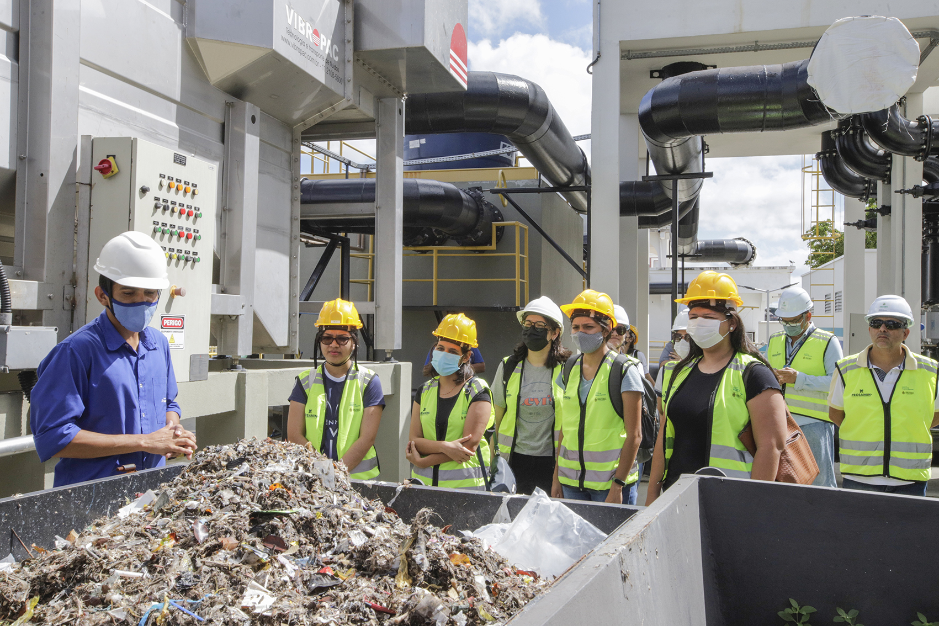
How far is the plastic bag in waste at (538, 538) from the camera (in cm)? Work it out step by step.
Opposite edges: (471, 534), (606, 536)
Physical span ≈ 39.0 cm
Apparent span = sqrt((606 - 471)^2 + (536 - 534)^2) = 135 px
Focal length ≈ 660 px
Depth = focal length * physical span / apparent span = 660 * 39.0 / 135 = 190.7 cm
